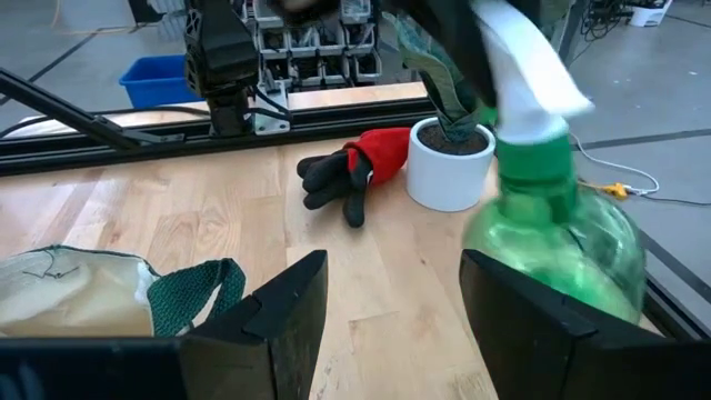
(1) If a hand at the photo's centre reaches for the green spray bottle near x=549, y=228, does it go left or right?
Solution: Right.
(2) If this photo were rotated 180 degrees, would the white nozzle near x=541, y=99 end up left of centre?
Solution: Yes.
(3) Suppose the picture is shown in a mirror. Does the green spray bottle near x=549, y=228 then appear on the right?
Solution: No.
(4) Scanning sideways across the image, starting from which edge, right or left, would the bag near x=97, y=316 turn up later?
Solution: Right.
